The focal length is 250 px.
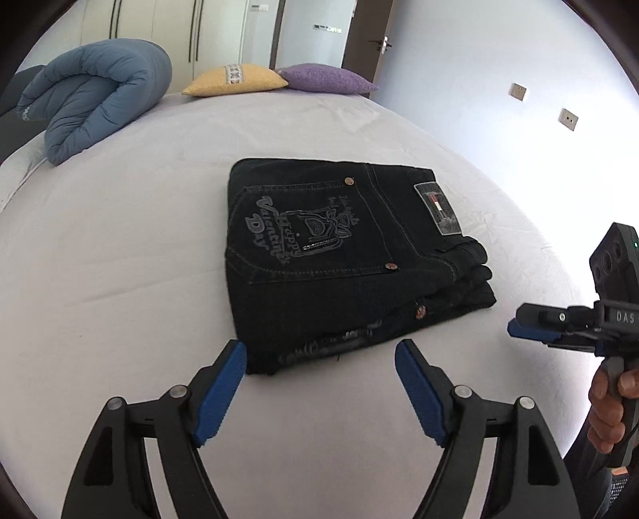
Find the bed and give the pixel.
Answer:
(119, 279)

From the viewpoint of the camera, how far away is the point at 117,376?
5.36 inches

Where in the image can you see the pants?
[343, 255]
